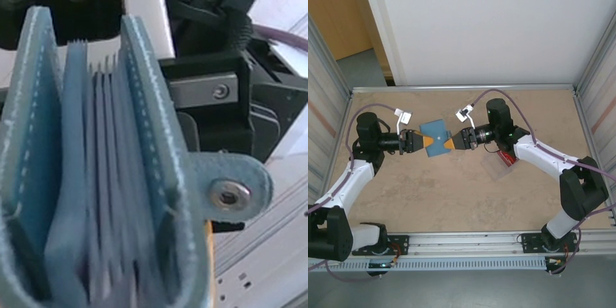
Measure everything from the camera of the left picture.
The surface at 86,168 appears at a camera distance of 70 millimetres.
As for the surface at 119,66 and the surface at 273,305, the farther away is the surface at 273,305.
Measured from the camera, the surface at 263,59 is 315 millimetres away.
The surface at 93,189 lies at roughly 66 millimetres from the camera.
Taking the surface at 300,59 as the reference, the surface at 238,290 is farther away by 171 millimetres.
